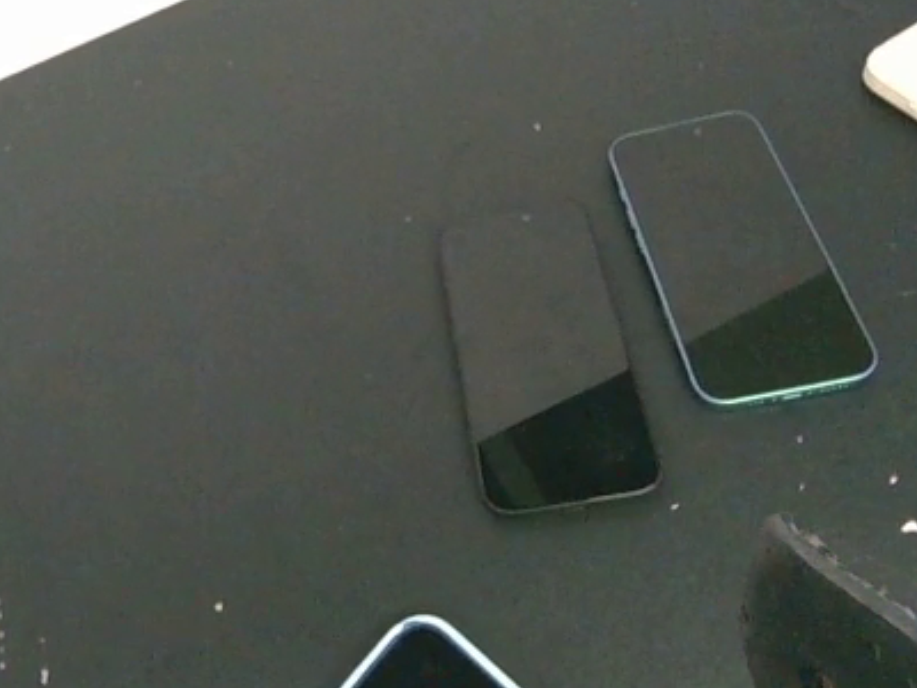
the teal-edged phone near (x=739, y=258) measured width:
74 millimeters
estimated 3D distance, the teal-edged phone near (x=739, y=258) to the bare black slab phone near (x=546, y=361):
96 millimeters
